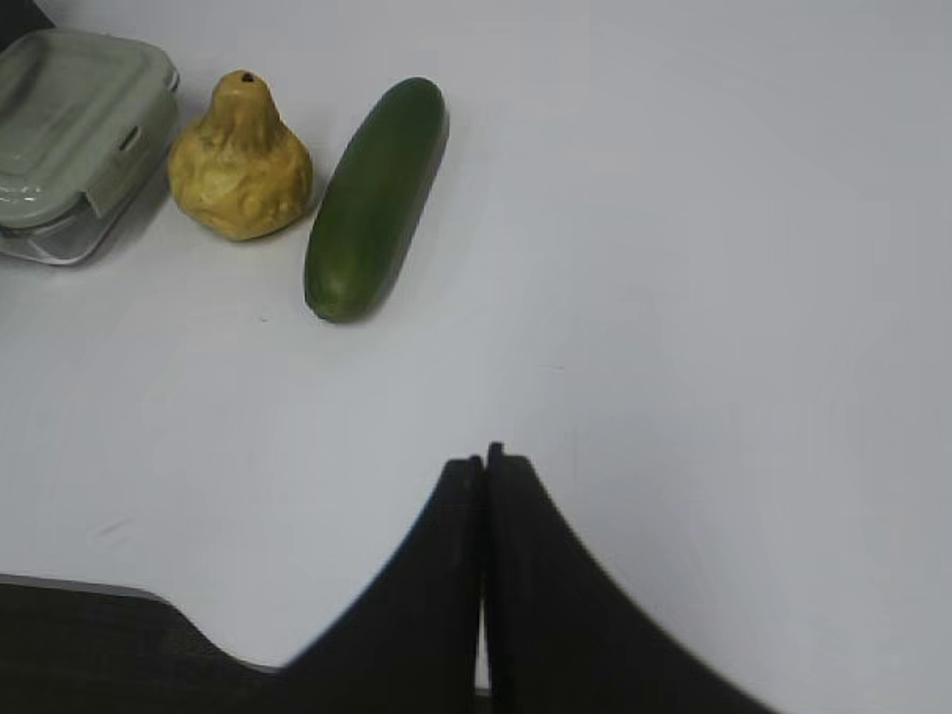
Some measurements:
- Does moving the pear to the image centre require increasing its x-coordinate?
- yes
- For a grab at the centre of this view, which way should the robot correct to get the lunch box @ (68, 132), right or left?
- left
